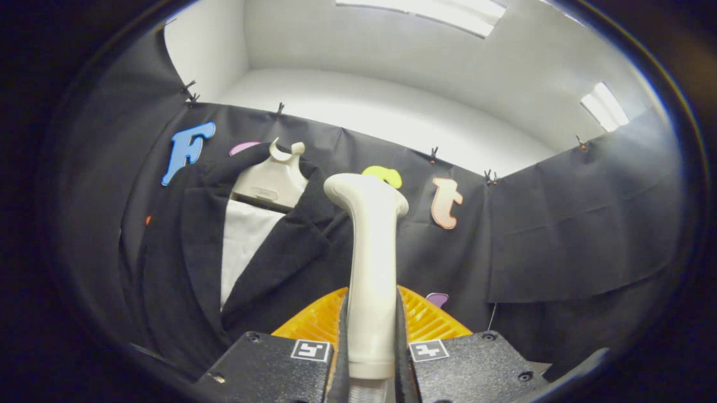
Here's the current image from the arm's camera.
depth of pixel (548, 168) = 66 cm
larger camera distance pixel (352, 63) or pixel (512, 163) = pixel (352, 63)
range to pixel (530, 244) = 66 cm
range pixel (352, 63) to pixel (398, 73) = 40 cm
shallower of pixel (552, 197) and pixel (496, 132) = pixel (552, 197)
viewer distance to pixel (398, 73) = 139 cm
pixel (530, 244)–pixel (548, 168) distance = 41 cm
